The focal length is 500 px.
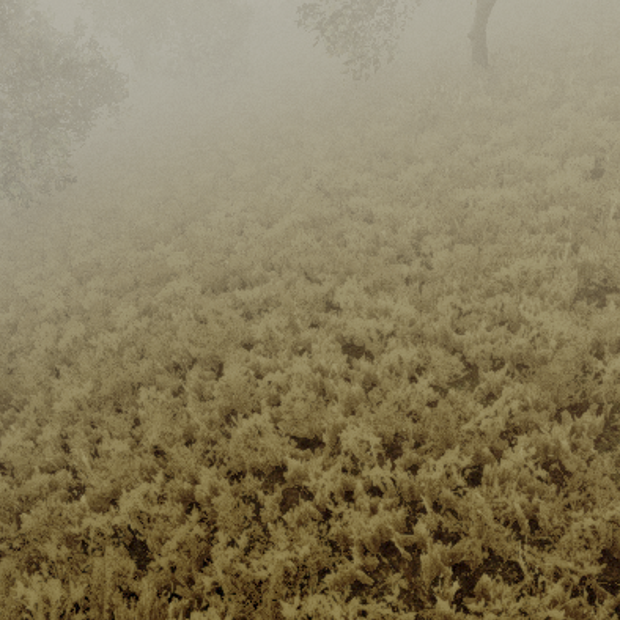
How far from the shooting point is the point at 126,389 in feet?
23.6

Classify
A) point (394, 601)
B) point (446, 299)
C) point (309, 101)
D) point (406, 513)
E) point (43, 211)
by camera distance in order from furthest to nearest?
point (309, 101) > point (43, 211) > point (446, 299) > point (406, 513) > point (394, 601)

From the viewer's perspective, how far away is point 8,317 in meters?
10.6

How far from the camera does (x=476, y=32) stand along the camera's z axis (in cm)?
1587

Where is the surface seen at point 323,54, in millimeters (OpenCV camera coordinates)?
(403, -13546, 29658)

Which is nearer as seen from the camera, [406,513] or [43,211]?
[406,513]

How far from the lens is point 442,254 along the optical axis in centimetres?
808

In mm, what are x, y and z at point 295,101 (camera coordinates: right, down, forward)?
(-818, -8334, 21967)

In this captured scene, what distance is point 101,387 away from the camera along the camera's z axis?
6.91 meters

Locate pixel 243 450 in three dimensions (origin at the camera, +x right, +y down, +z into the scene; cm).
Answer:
(-76, 159, 546)

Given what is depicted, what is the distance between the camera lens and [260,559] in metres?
4.22

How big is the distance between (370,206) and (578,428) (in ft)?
21.7

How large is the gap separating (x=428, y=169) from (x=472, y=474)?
24.2 ft

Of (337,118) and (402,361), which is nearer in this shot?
(402,361)

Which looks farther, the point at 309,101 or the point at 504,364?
the point at 309,101

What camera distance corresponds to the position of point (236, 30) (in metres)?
30.3

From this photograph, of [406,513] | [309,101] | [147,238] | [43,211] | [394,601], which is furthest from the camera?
[309,101]

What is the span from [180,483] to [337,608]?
97.2 inches

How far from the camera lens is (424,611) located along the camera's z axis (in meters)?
4.10

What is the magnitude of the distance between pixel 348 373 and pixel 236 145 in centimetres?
1258

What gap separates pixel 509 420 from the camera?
530 cm

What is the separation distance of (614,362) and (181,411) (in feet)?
16.6

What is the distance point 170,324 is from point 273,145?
972cm
